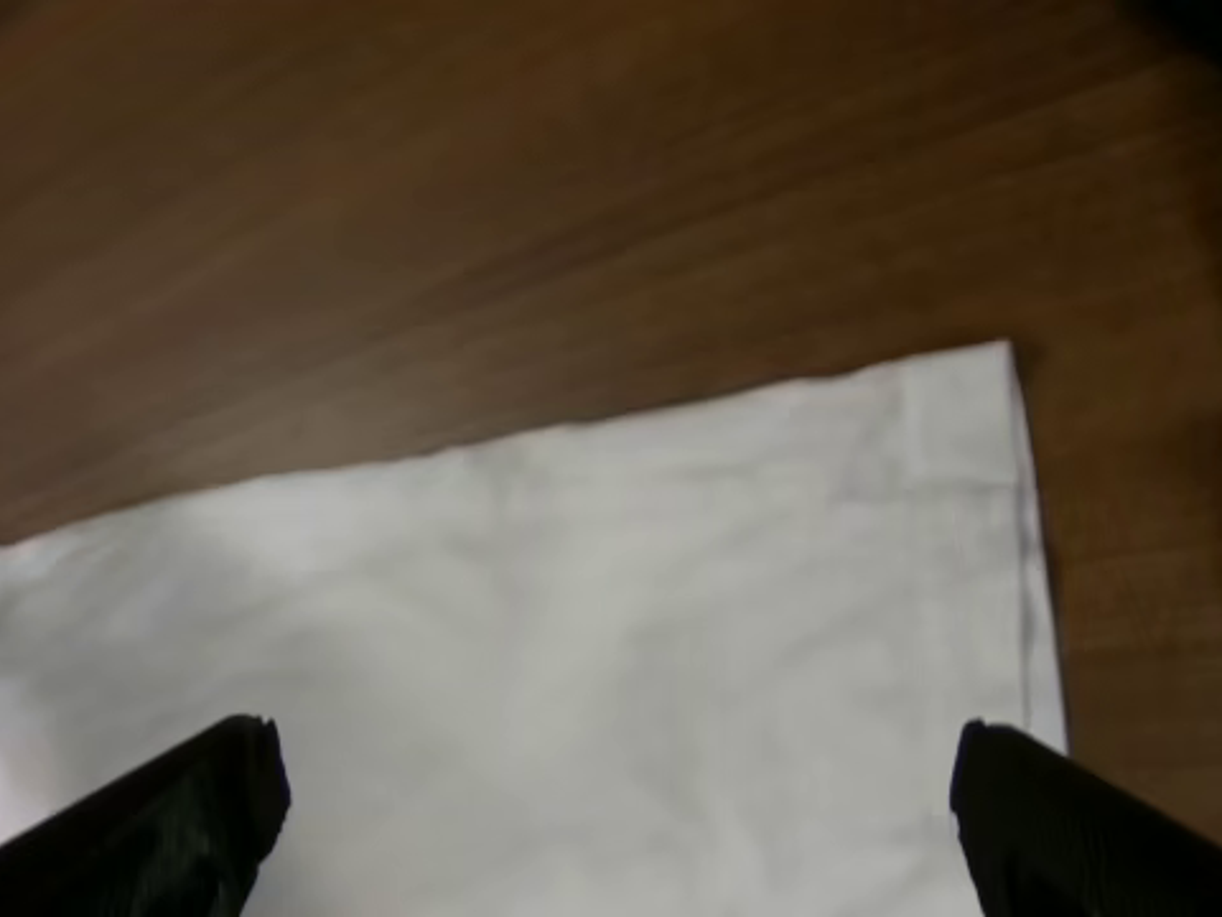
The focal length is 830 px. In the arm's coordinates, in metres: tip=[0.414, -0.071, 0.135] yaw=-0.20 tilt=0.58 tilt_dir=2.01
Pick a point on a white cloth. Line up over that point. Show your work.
White cloth: at (622, 645)
Where the gripper would land: (816, 592)
Offset right in the image ≈ -0.060 m
Offset up in the image ≈ -0.019 m
Image right, in the arm's axes = (cos(yaw), sin(yaw)) = (cos(-0.20), sin(-0.20)) = (0.980, -0.199)
Image up, in the arm's axes = (-sin(yaw), cos(yaw)) = (0.199, 0.980)
Move = offset right · image right + offset up · image up = -0.060 · (0.980, -0.199) + (-0.019) · (0.199, 0.980) = (-0.063, -0.007) m
New position = tip + move = (0.414, -0.071) + (-0.063, -0.007) = (0.351, -0.078) m
Length of the move = √((-0.063)² + (-0.007)²) = 0.063 m
Already lined up (within 0.02 m)? 0.063 ≥ 0.02, so no
